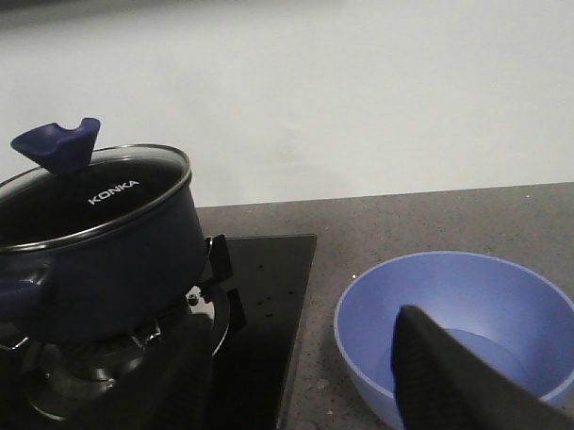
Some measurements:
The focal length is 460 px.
What is the depth gap between the gripper fingertips and the blue bowl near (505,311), along the approach direction only? In millimeters, please. Just the number.
191
Is the gripper currently to the right of the blue knob, so that it must move left? Answer yes or no.
Yes
Estimate the left/right move needed to align the gripper with the blue bowl. In millimeters, please.
148 right
How much further along its pointing direction must the tool tip go to reach the level of the blue knob? In millimeters, please. Just the number.
224
